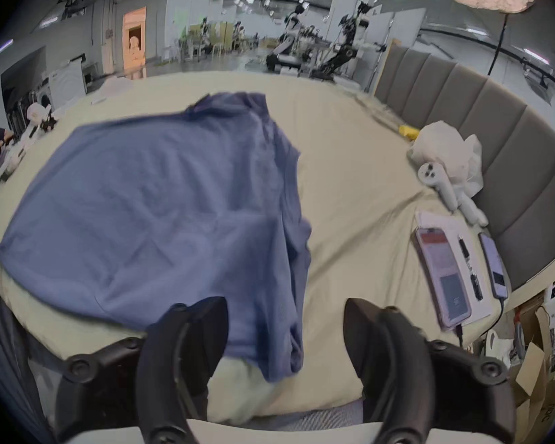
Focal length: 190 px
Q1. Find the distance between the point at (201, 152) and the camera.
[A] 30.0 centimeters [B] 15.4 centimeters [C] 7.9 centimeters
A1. A

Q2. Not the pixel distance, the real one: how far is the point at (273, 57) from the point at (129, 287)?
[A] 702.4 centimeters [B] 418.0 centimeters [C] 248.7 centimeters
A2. B

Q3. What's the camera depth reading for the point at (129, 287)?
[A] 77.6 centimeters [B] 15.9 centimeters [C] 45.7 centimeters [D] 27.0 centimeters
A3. B

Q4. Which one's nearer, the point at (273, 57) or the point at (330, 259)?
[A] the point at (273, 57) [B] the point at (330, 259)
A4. B

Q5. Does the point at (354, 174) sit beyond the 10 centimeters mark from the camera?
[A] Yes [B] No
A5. A

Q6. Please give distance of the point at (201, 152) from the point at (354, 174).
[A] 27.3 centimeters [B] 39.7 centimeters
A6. A

